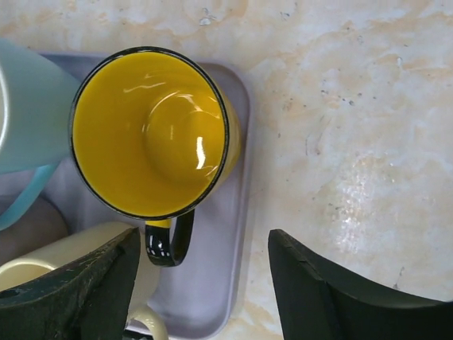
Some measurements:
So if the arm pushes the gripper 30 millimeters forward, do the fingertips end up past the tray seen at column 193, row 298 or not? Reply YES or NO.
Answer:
YES.
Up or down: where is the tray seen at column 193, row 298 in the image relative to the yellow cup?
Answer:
Down.
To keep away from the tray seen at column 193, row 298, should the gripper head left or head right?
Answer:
Right.
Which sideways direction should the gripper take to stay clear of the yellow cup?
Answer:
Right.
